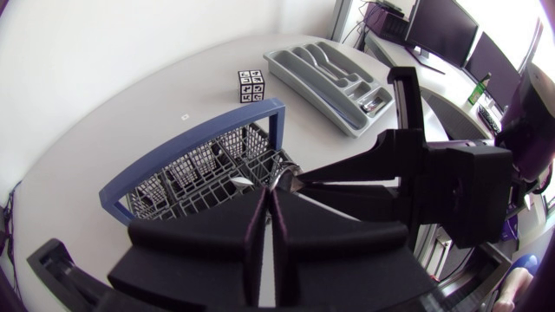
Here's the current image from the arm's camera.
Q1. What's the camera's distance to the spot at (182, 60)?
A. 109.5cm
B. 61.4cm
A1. B

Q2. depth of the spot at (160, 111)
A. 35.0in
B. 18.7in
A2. B

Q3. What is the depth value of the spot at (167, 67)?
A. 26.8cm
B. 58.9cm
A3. B

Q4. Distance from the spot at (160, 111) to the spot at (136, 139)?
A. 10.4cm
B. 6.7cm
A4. A

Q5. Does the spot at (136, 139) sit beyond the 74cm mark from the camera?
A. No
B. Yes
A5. A

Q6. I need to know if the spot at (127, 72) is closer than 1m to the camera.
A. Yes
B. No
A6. A

